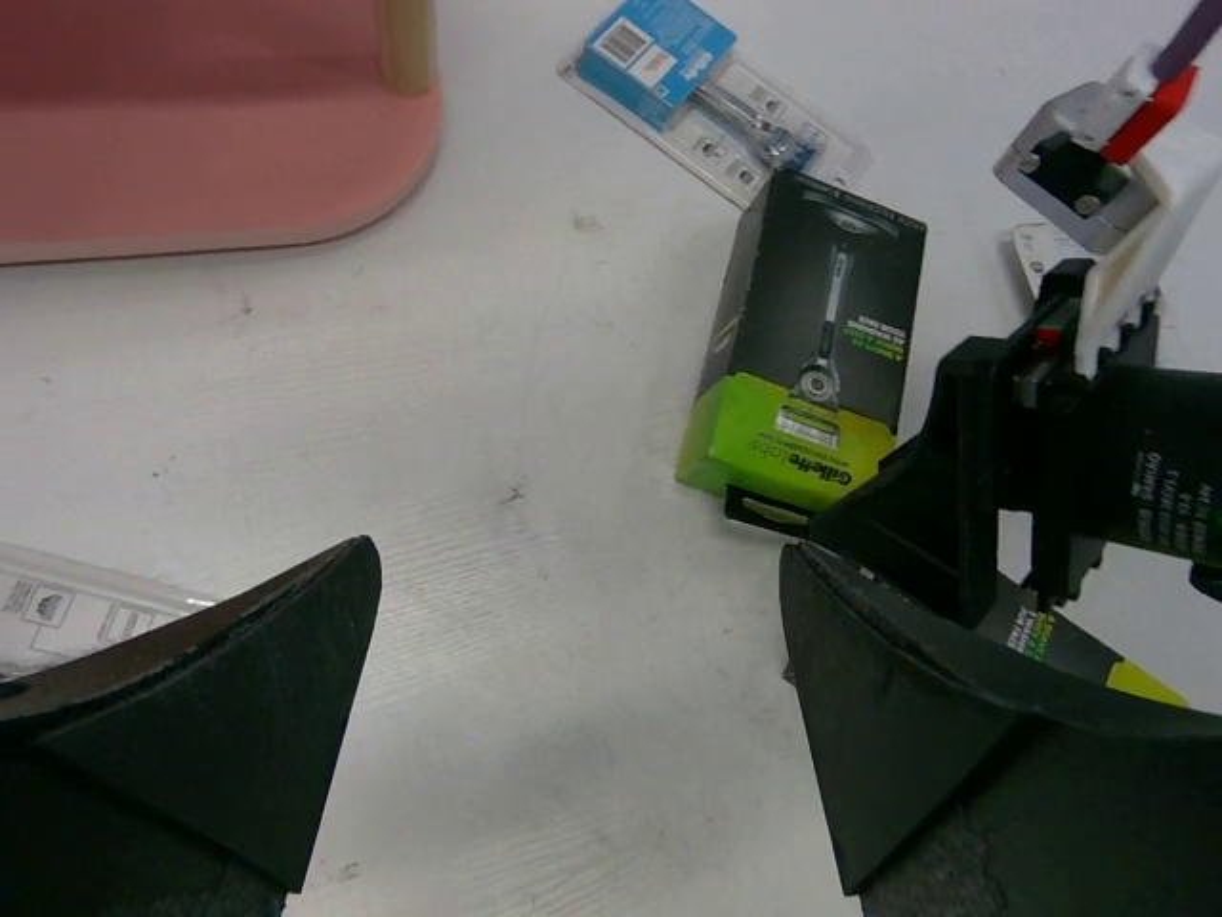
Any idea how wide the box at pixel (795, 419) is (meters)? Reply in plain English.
The box at pixel (795, 419) is roughly 0.105 m across.

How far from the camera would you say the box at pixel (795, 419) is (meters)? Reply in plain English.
From the lens, the box at pixel (795, 419) is about 0.380 m away.

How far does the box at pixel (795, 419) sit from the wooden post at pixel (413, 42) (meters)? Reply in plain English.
Between the wooden post at pixel (413, 42) and the box at pixel (795, 419), the distance is 0.273 m.

